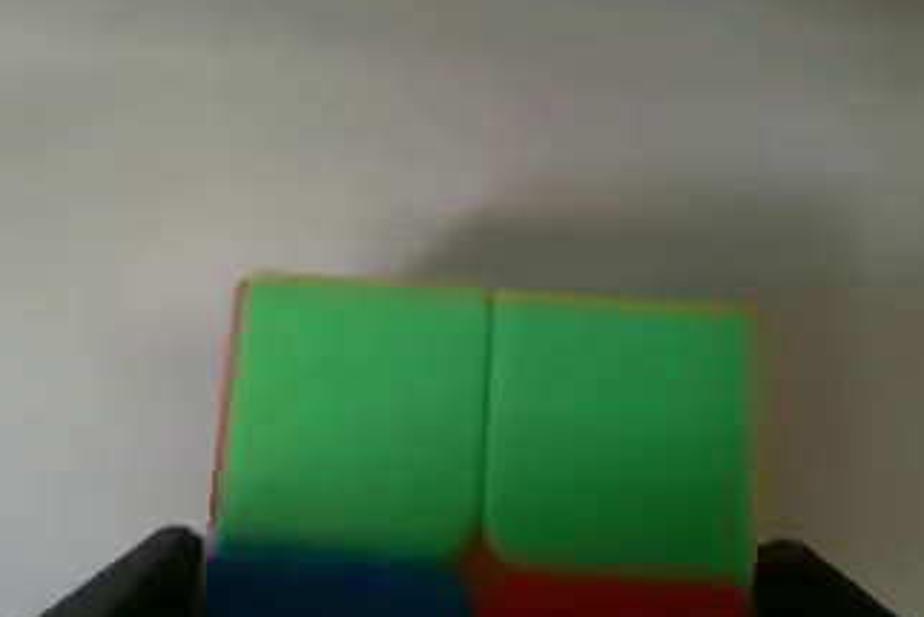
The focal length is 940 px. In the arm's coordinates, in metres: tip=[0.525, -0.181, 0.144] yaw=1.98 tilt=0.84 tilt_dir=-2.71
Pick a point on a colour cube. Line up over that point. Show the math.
Colour cube: at (483, 457)
Spot straight below the gripper: (480, 550)
Error right in the picture ≈ 0.000 m
Error up in the picture ≈ 0.009 m
Picture right, in the arm's axes = (cos(yaw), sin(yaw)) = (cos(1.98), sin(1.98)) = (-0.398, 0.917)
Picture up, in the arm's axes = (-sin(yaw), cos(yaw)) = (-0.917, -0.398)
Move = error right * picture right + error up * picture up = 0.000 * (-0.398, 0.917) + 0.009 * (-0.917, -0.398) = (-0.008, -0.004) m
Goal = tip + move = (0.525, -0.181) + (-0.008, -0.004) = (0.517, -0.185) m
Length of the move = sqrt((-0.008)^2 + (-0.004)^2) = 0.009 m
Lined up before the move (within 0.02 m)? 0.009 < 0.02, so yes
